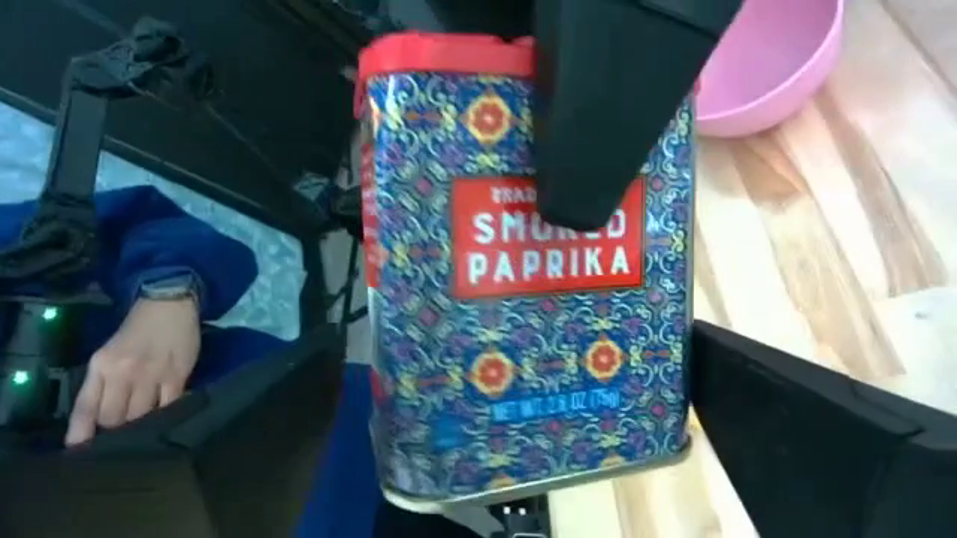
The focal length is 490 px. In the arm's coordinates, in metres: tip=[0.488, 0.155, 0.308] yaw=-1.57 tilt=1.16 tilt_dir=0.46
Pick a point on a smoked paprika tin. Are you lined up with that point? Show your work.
Smoked paprika tin: at (530, 313)
Spot straight below the gripper: (867, 502)
Error right in the picture ≈ 0.019 m, ignoring height (the point only appears left of the landing spot because of the viewpoint)
Error up in the picture ≈ -0.007 m, ignoring height (the point only appears above the landing spot because of the viewpoint)
Picture right, in the arm's axes = (cos(yaw), sin(yaw)) = (cos(-1.57), sin(-1.57)) = (0.001, -1.000)
Picture up, in the arm's axes = (-sin(yaw), cos(yaw)) = (1.000, 0.001)
Move = error right × picture right + error up × picture up = 0.019 × (0.001, -1.000) + (-0.007) × (1.000, 0.001) = (-0.007, -0.019) m
Target = tip + move = (0.488, 0.155) + (-0.007, -0.019) = (0.481, 0.136) m
Length of the move = √((-0.007)² + (-0.019)²) = 0.02025 m
Lined up (within 0.02 m)? 0.02025 ≥ 0.02, so no
